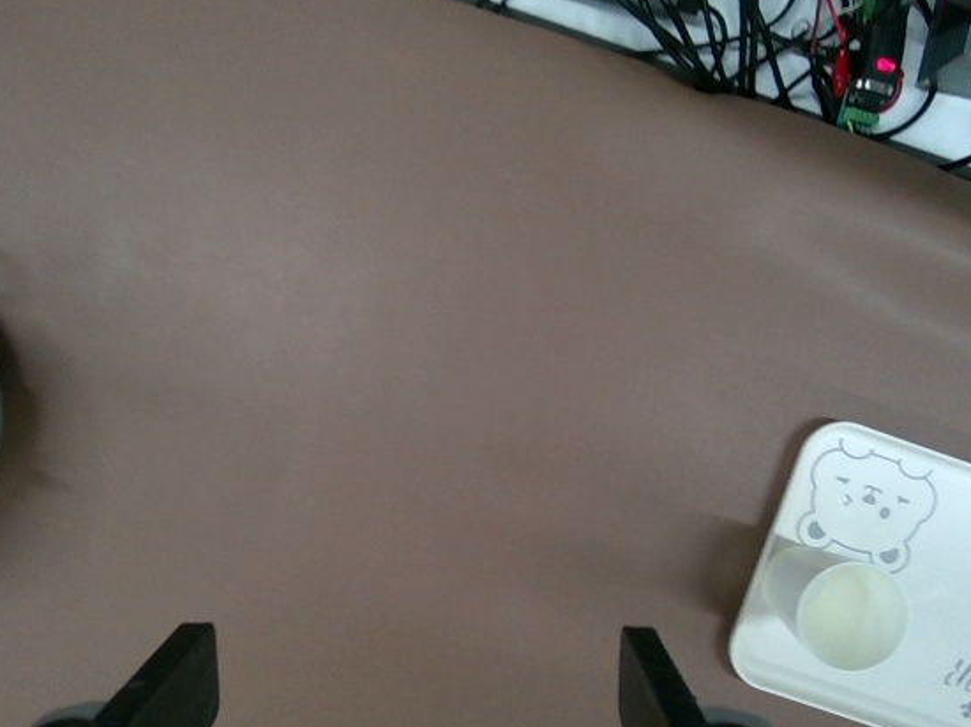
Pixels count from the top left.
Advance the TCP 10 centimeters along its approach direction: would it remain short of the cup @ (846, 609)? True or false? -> true
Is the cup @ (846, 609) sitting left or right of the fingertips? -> Looks like right.
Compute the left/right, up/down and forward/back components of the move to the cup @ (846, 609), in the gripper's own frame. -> Shift 27.0 centimeters to the right, 10.2 centimeters down and 28.7 centimeters forward.
